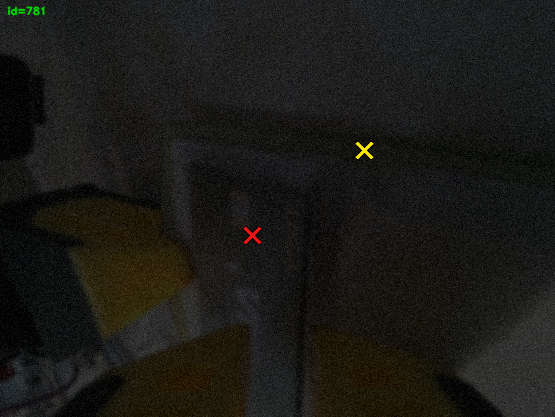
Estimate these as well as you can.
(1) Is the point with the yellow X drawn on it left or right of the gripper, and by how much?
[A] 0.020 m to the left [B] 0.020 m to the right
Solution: [B] 0.020 m to the right
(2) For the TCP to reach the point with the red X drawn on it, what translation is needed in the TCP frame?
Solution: 0.008 m to the left; 0.019 m up; 0.025 m forward
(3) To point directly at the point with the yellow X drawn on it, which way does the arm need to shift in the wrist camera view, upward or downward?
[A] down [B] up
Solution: [B] up
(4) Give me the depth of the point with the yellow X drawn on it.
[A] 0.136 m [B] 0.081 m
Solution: [B] 0.081 m
